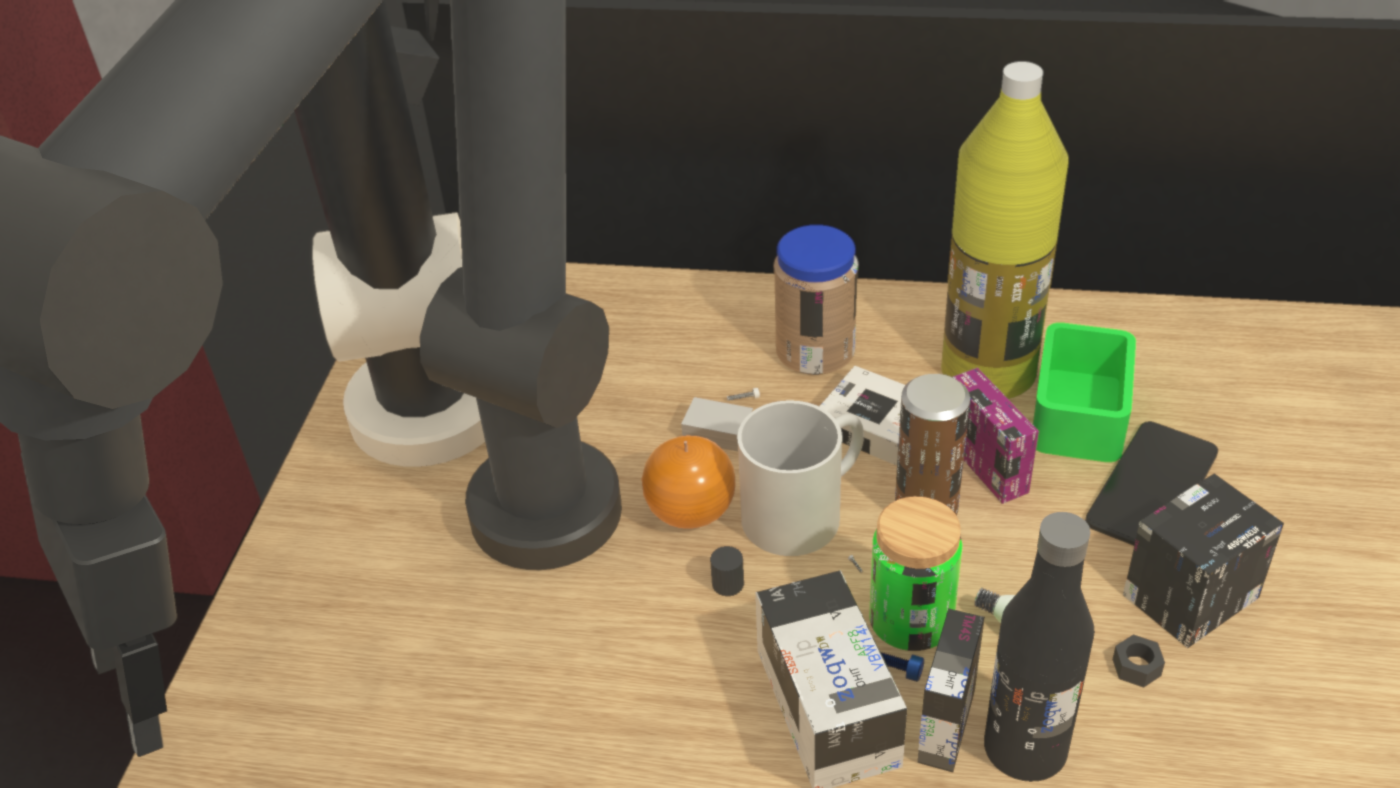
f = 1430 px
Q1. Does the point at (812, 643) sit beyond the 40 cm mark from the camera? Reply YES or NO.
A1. YES

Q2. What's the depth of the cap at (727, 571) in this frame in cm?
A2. 112.2

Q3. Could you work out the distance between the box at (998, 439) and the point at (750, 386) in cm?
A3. 25.7

